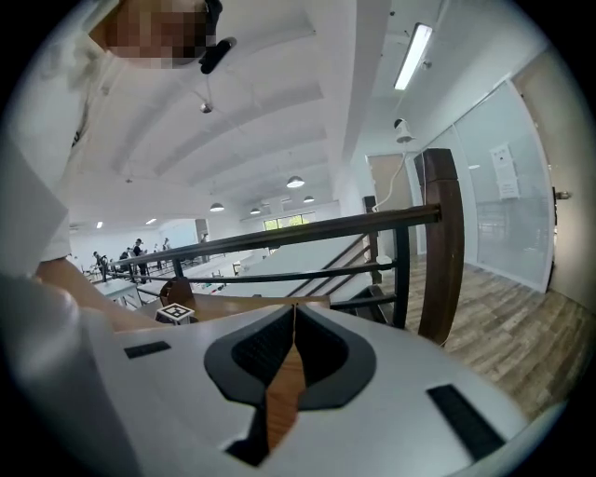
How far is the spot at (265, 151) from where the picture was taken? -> I'd say 159.7 in.
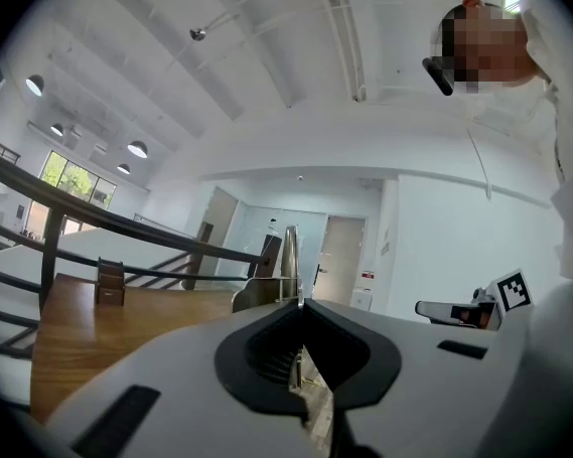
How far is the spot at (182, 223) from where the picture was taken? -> I'd say 123.7 in.
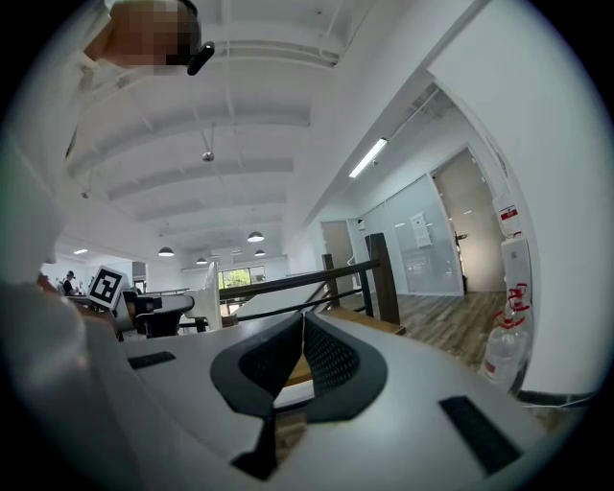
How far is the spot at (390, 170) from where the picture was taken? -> I'd say 115.4 in.
